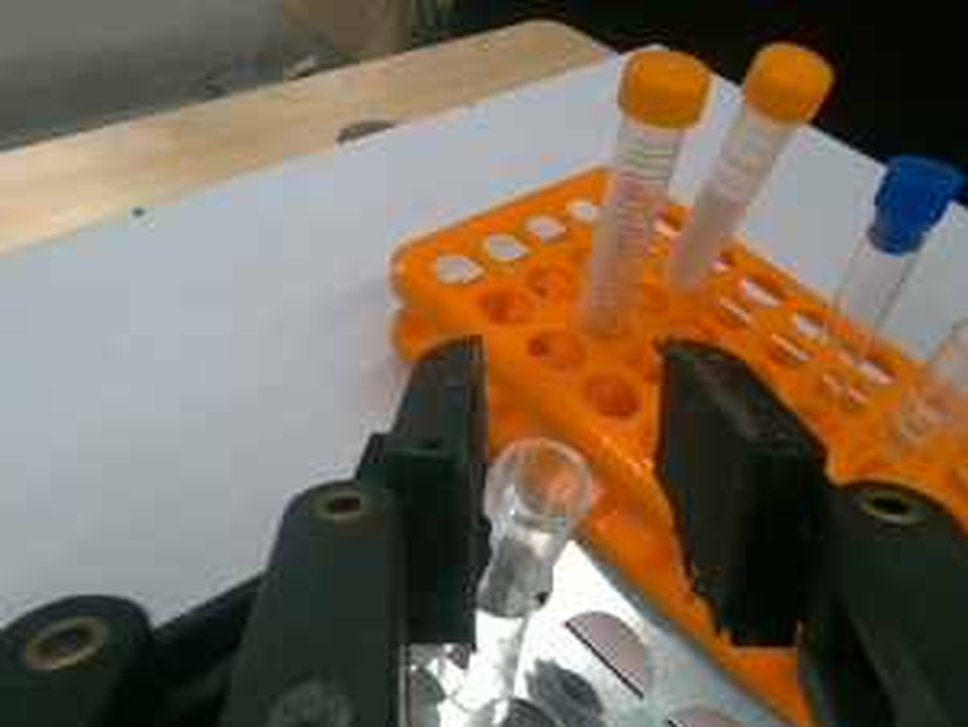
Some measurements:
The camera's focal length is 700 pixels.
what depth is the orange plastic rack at Around 9.1 inches.
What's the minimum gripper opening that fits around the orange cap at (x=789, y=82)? Best guess: 0.8 inches.
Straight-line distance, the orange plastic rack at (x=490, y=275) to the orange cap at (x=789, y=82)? Around 4.1 inches, point to point.
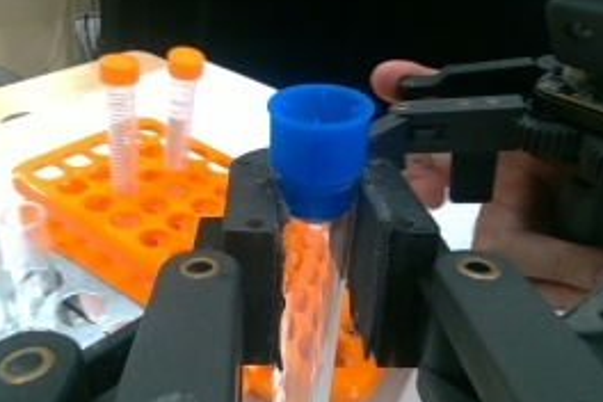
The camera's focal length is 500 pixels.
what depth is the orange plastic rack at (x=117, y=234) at Around 10.6 inches.
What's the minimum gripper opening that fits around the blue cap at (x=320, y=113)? Best guess: 0.7 inches.
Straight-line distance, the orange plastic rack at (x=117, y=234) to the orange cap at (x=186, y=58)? Around 4.2 inches, point to point.
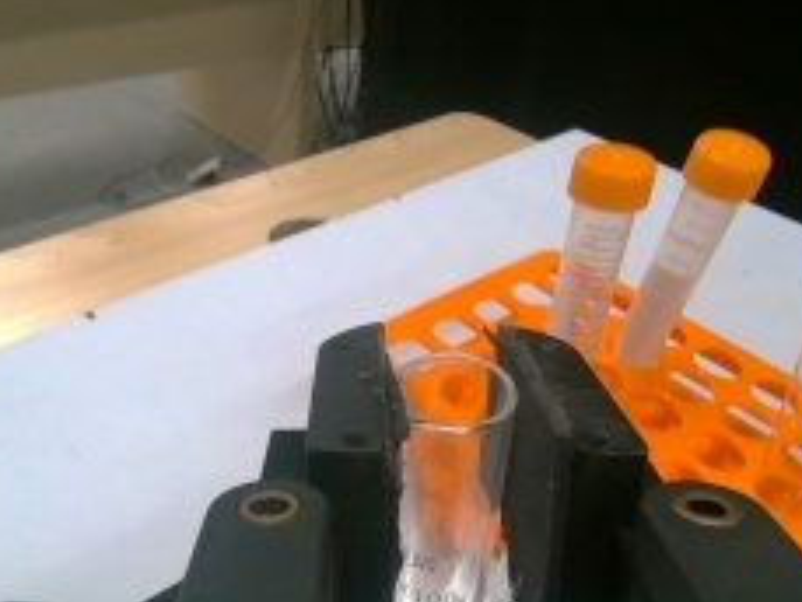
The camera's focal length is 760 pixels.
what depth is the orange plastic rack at Around 9.9 inches.
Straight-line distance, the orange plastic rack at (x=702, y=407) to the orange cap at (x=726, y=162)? Around 3.3 inches, point to point.
